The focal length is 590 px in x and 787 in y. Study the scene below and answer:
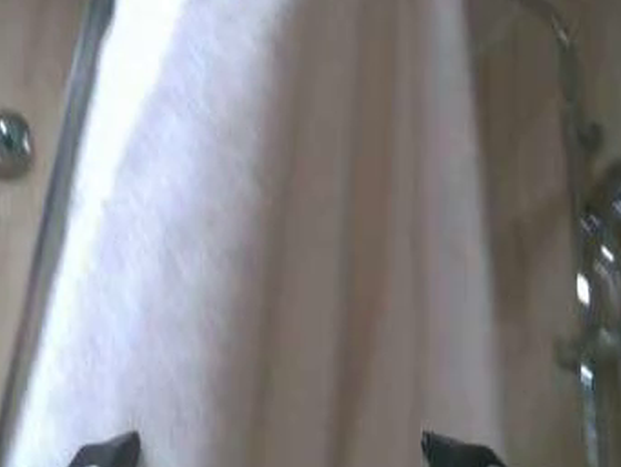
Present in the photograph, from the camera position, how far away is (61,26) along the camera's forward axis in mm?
1142

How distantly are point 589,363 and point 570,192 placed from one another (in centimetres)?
25.1

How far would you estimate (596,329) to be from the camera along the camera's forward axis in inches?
35.77

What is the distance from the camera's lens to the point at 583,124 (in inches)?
42.40

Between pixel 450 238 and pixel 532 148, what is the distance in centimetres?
90.8

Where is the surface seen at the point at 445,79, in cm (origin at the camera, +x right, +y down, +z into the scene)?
(9.1, -7.9, 42.0)

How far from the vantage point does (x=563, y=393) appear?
1.024 metres

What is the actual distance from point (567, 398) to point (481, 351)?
73.9 cm

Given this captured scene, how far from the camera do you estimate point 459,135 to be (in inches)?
16.06

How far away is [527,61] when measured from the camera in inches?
49.41

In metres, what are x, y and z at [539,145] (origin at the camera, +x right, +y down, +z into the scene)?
(0.440, -0.127, 1.198)

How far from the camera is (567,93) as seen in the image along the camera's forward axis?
1.130m

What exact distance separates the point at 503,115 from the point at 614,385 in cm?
55.4

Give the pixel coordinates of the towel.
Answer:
(283, 170)

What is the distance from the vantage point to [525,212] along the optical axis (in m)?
1.201
